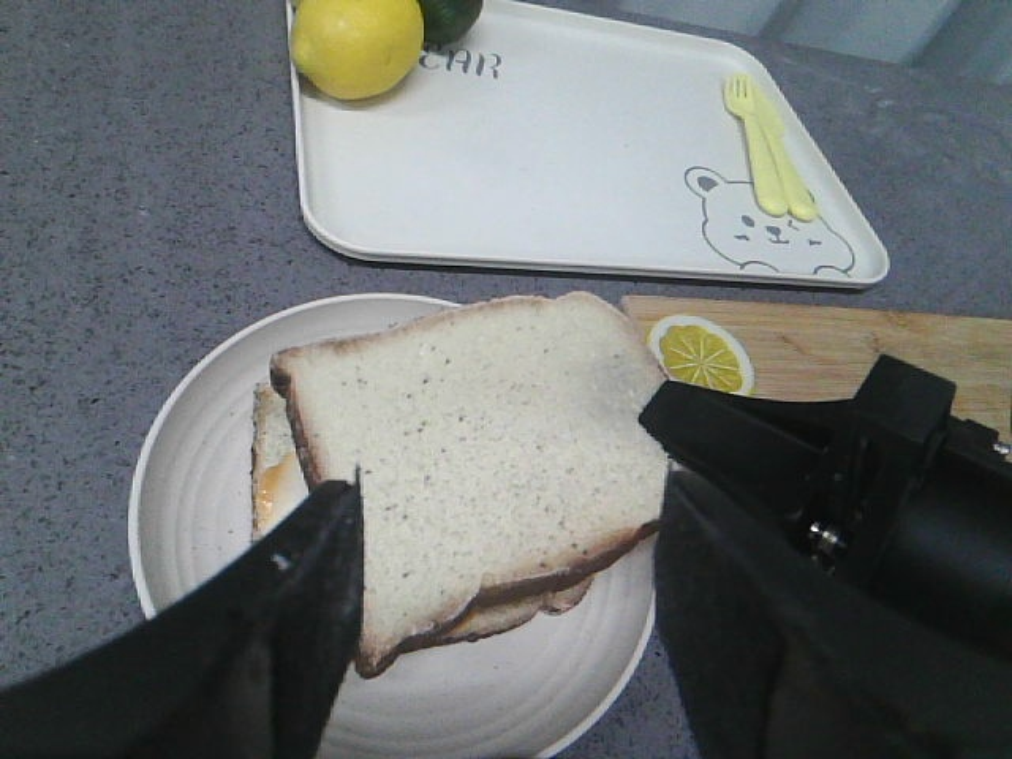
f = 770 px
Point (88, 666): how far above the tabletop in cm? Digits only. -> 20.8
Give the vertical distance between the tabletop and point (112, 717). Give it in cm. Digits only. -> 21.4
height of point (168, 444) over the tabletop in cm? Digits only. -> 2.0
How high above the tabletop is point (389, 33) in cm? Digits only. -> 5.1
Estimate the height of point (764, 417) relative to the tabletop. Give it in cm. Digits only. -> 10.0
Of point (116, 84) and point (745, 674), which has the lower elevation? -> point (116, 84)
